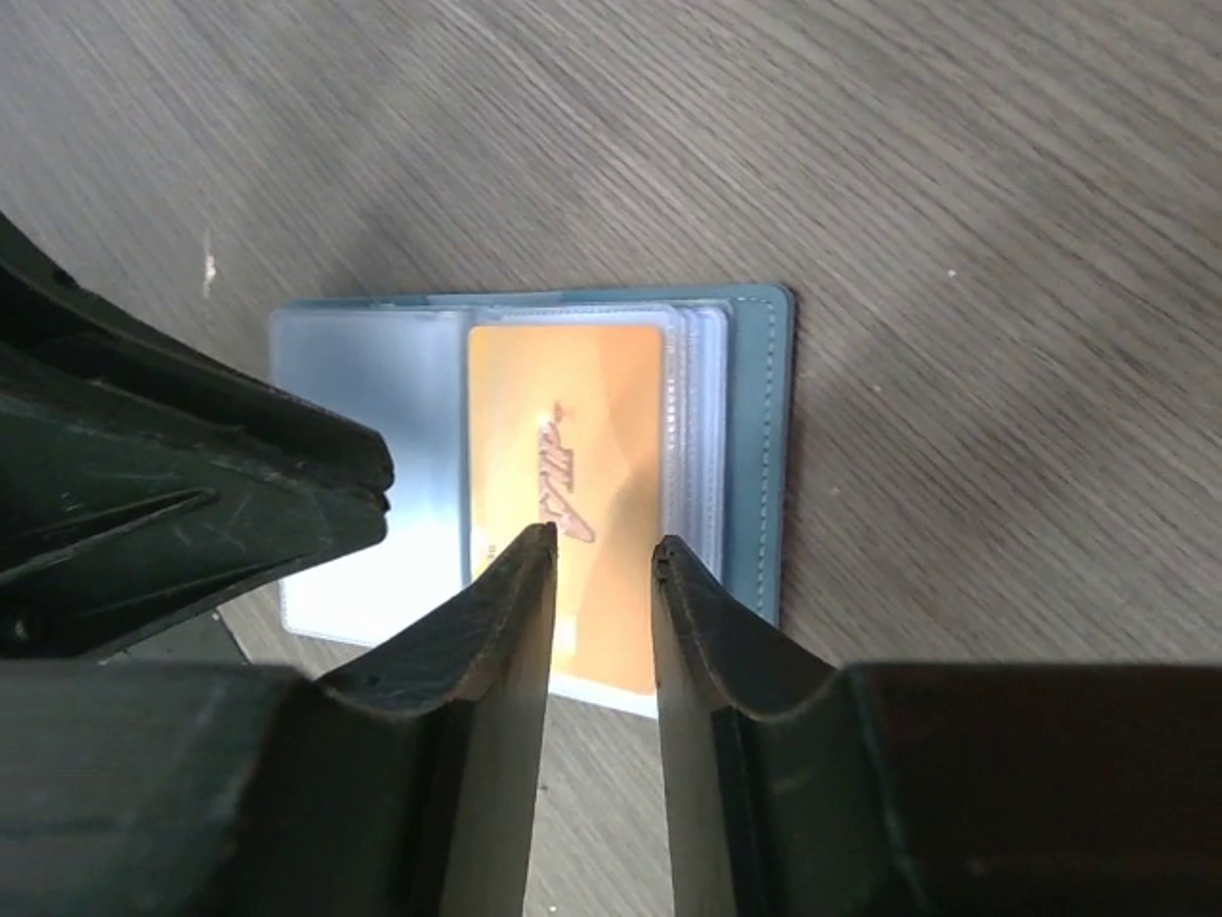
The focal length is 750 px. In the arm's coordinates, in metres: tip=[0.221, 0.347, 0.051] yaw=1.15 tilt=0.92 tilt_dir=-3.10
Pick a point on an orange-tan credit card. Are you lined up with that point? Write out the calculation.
Orange-tan credit card: pixel (562, 396)
Going straight down, the gripper lands at: (675, 524)
Error right in the picture: about -0.022 m
Error up in the picture: about 0.031 m
Picture right, in the arm's axes = (cos(yaw), sin(yaw)) = (cos(1.15), sin(1.15)) = (0.408, 0.913)
Picture up, in the arm's axes = (-sin(yaw), cos(yaw)) = (-0.913, 0.408)
Move = error right * picture right + error up * picture up = -0.022 * (0.408, 0.913) + 0.031 * (-0.913, 0.408) = (-0.037, -0.007) m
New position = tip + move = (0.221, 0.347) + (-0.037, -0.007) = (0.184, 0.340) m
Length of the move = sqrt((-0.037)^2 + (-0.007)^2) = 0.038 m
Lined up (within 0.02 m)? 0.038 >= 0.02, so no
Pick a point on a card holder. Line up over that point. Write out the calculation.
Card holder: pixel (379, 362)
Going straight down, the gripper lands at: (675, 524)
Error right in the picture: about -0.082 m
Error up in the picture: about 0.040 m
Picture right, in the arm's axes = (cos(yaw), sin(yaw)) = (cos(1.15), sin(1.15)) = (0.408, 0.913)
Picture up, in the arm's axes = (-sin(yaw), cos(yaw)) = (-0.913, 0.408)
Move = error right * picture right + error up * picture up = -0.082 * (0.408, 0.913) + 0.040 * (-0.913, 0.408) = (-0.070, -0.059) m
New position = tip + move = (0.221, 0.347) + (-0.070, -0.059) = (0.151, 0.288) m
Length of the move = sqrt((-0.070)^2 + (-0.059)^2) = 0.092 m
Lined up to begin with (within 0.02 m)? 0.092 >= 0.02, so no
